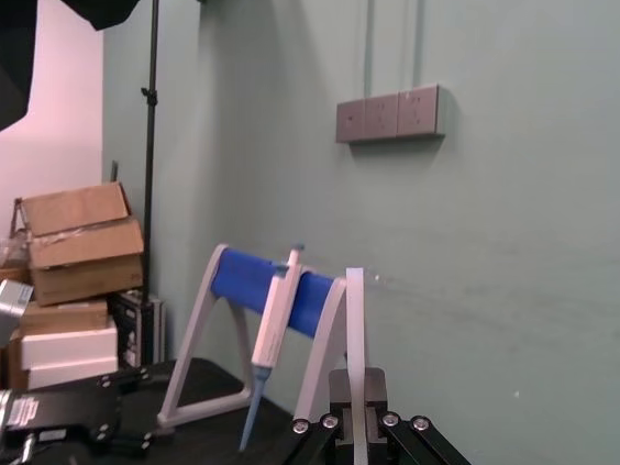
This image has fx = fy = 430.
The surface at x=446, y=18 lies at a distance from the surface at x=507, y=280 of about forty-eight centimetres.
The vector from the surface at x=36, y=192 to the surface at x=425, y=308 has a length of two hundred twenty-three centimetres.
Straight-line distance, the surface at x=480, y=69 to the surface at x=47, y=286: one hundred seventy centimetres.
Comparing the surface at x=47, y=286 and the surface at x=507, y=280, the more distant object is the surface at x=47, y=286.
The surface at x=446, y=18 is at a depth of seventy-seven centimetres.
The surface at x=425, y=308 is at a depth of eighty-two centimetres.
